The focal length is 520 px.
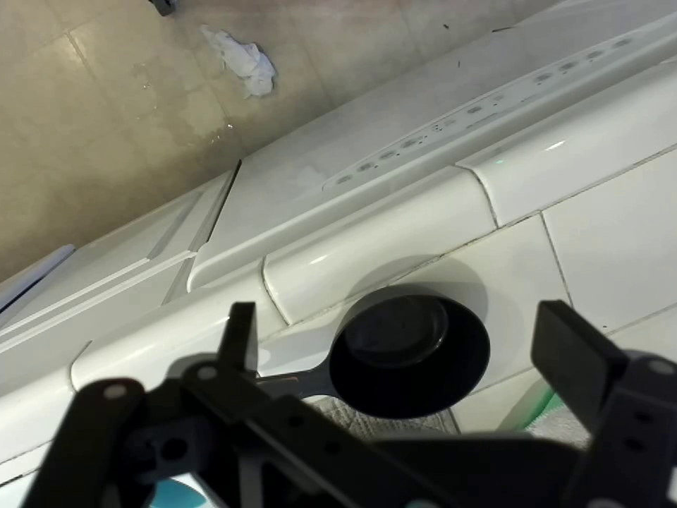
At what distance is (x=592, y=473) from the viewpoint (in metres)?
0.079

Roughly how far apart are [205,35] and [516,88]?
2.886ft

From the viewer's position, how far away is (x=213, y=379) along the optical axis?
0.111m

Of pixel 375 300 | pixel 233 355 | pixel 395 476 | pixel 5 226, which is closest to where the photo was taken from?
pixel 395 476

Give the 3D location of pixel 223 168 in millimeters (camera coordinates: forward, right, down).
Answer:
(1271, -286, -211)

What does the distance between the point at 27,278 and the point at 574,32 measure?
102.4cm

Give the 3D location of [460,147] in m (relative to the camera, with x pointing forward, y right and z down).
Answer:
(0.412, 0.094, -0.083)

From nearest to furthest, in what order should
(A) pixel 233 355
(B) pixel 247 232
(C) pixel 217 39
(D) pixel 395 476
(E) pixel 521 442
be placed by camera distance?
(D) pixel 395 476 → (E) pixel 521 442 → (A) pixel 233 355 → (B) pixel 247 232 → (C) pixel 217 39

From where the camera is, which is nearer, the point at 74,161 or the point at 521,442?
the point at 521,442

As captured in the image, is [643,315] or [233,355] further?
[643,315]

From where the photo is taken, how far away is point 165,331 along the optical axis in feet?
1.210

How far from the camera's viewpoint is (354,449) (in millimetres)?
85

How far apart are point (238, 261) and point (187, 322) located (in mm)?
67

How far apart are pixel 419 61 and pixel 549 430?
39.53 inches

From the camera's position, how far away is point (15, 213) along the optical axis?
49.05 inches

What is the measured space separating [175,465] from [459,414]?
34.0 cm

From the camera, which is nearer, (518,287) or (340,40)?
(518,287)

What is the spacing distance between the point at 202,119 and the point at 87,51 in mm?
295

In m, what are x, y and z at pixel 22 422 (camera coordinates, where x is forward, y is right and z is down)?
(0.370, -0.236, 0.126)

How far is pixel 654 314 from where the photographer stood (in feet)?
1.315

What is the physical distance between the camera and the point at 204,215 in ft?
2.523

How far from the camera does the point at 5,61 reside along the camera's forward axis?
3.728ft

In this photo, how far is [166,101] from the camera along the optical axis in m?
1.205
